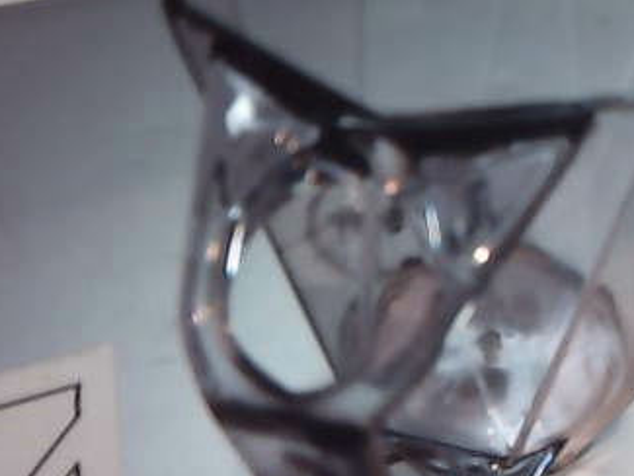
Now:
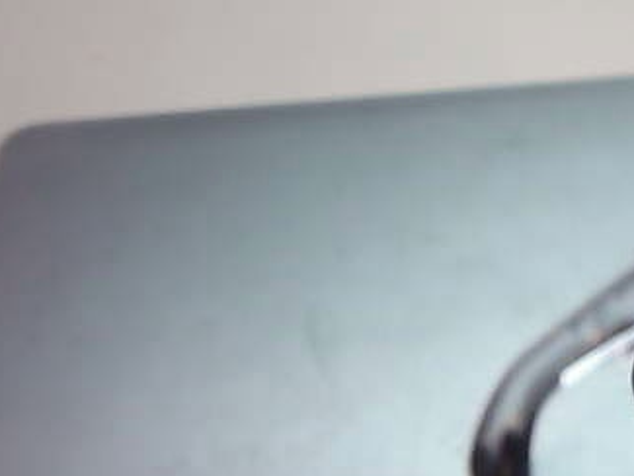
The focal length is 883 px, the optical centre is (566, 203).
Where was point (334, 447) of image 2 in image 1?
[13, 299]
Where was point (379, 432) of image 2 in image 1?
[57, 282]
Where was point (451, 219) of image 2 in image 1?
[145, 101]
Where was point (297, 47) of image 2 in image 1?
out of view
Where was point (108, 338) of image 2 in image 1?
out of view
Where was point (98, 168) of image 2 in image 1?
out of view
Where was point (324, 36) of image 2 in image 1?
out of view
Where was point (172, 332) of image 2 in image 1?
out of view
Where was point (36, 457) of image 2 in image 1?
out of view
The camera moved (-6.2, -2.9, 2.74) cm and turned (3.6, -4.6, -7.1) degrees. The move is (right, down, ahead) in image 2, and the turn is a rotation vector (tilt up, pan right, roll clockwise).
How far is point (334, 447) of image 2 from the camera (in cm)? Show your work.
In image 1: (13, 299)
Lens distortion: small
With the camera's turn undone = (13, 299) rotated by (-3.6, 4.6, 7.1) degrees = (93, 287)
Shift in x = 93 - 334 = -241 px
Pixels from centre = 93 - 566 = -473 px
Depth = (focal length × move right - pixels from centre × move ahead) / shift = (883 × (-6.2) - (-473) × 2.74) / (-241) = (-5474.6 - (-1296.02)) / (-241) = -4178.58 / (-241) = 17.3 cm
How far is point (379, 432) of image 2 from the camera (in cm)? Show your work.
In image 1: (57, 282)
Lens distortion: small
With the camera's turn undone = (57, 282) rotated by (-3.6, 4.6, 7.1) degrees = (136, 277)
Shift in x = 136 - 379 = -243 px
Pixels from centre = 136 - 566 = -430 px
Depth = (focal length × move right - pixels from centre × move ahead) / shift = (883 × (-6.2) - (-430) × 2.74) / (-243) = (-5474.6 - (-1178.2)) / (-243) = -4296.4 / (-243) = 17.7 cm
